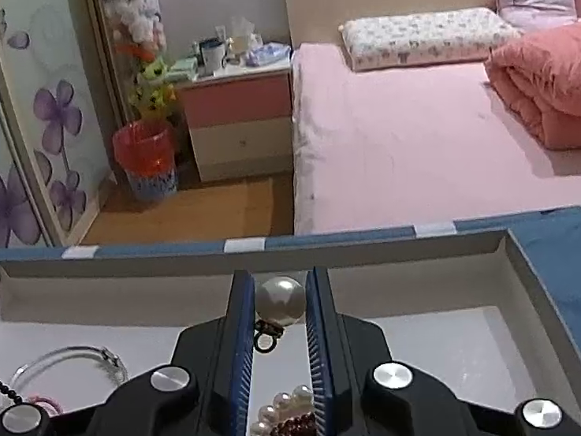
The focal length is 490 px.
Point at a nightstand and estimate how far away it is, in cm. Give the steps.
Location: (240, 107)
Edges: (232, 64), (247, 176)
Size in pixels = sqrt((247 - 232)**2 + (176 - 64)**2) = 113 px
Actual size ~ 46.3 cm
Distance from the camera = focal length * actual size / size in pixels = 490 * 46.3 / 113 = 200.8 cm
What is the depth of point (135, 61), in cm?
204.8
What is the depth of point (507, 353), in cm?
20.8
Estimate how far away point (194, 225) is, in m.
1.774
